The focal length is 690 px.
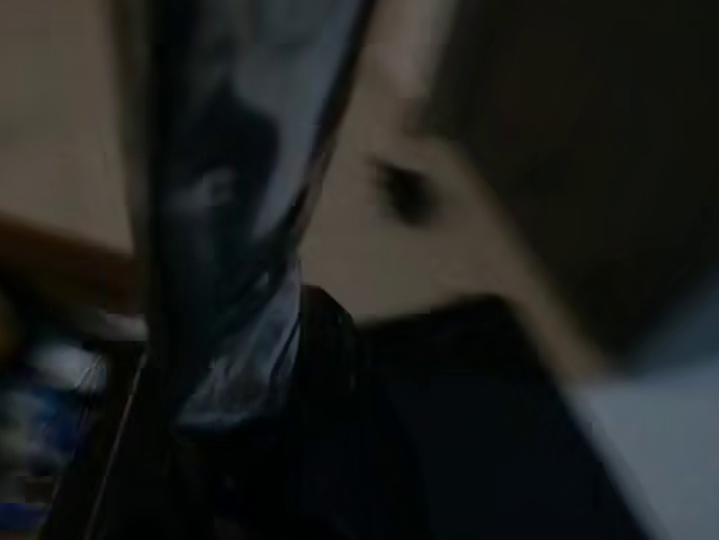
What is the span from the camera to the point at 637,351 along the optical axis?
0.870 m

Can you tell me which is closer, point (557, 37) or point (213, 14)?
point (213, 14)

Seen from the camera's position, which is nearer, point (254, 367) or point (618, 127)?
point (254, 367)

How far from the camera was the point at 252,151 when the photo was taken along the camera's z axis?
0.210 feet

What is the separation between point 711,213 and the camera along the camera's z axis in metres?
0.770

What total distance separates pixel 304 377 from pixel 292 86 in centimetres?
3.1

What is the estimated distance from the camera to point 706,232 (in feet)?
2.544

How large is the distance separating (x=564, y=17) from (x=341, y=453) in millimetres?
850

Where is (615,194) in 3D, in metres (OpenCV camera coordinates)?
(0.307, -0.092, 0.831)

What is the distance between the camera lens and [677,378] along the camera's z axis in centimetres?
91.9

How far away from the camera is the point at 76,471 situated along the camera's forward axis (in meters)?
0.068

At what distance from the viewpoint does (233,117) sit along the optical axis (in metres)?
0.061

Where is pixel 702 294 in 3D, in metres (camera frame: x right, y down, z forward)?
(0.385, 0.026, 0.789)

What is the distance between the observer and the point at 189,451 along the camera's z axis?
0.071 meters

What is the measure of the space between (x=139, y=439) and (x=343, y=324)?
0.027 metres

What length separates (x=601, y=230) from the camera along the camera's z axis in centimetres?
86.0

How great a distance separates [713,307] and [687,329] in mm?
41

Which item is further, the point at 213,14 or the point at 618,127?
the point at 618,127

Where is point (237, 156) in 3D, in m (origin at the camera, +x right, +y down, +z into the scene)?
(-0.012, -0.011, 0.063)

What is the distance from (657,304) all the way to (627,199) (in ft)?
0.419
